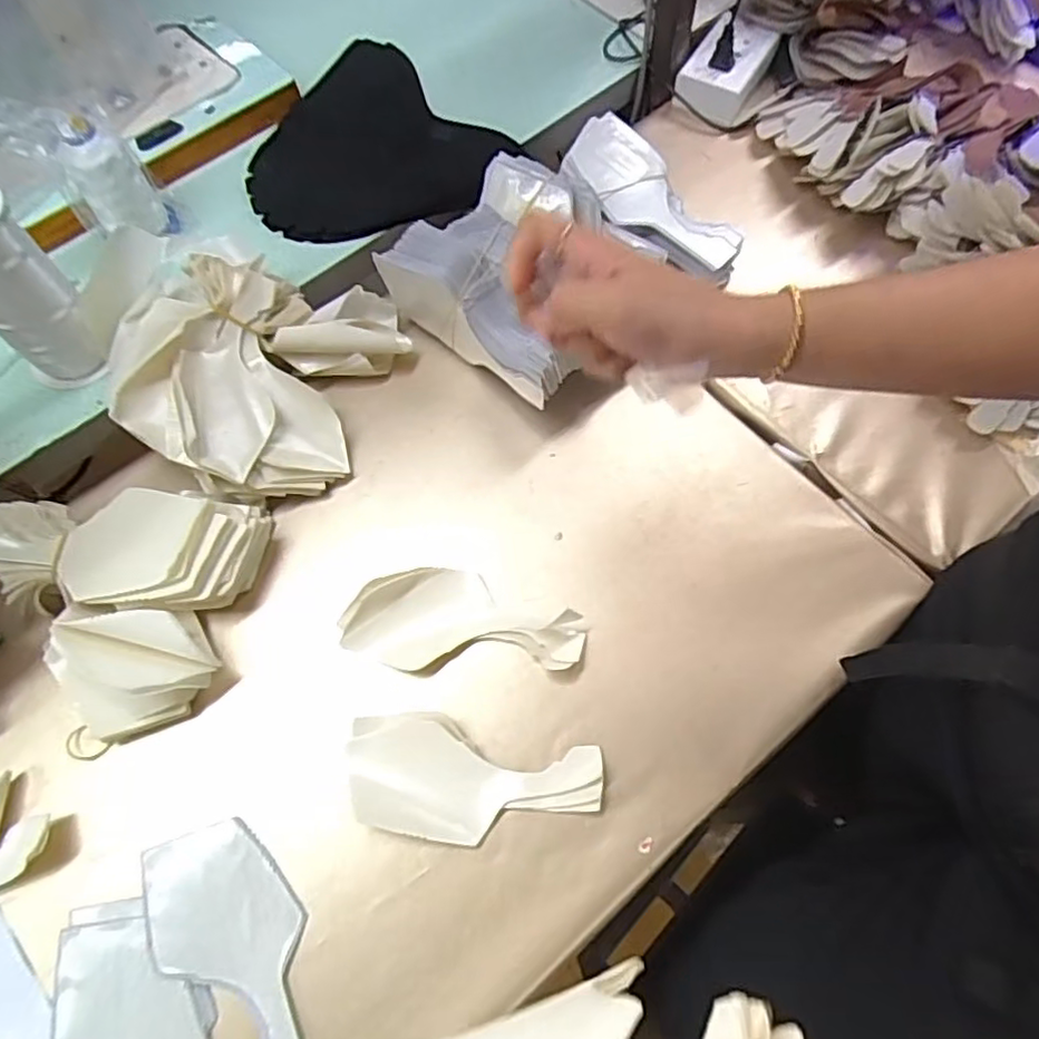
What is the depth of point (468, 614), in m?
0.53
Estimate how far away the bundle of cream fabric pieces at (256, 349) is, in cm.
59.2
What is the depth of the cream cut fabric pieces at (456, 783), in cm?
50.2
